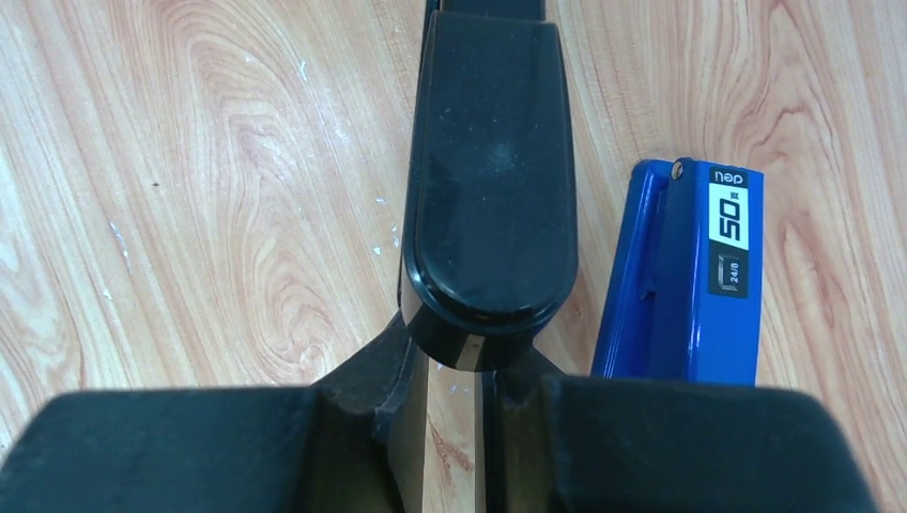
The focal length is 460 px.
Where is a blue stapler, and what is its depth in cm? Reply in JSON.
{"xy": [678, 333], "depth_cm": 13.7}
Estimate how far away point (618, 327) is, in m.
0.17
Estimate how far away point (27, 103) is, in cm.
15.4
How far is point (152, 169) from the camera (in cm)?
15.9
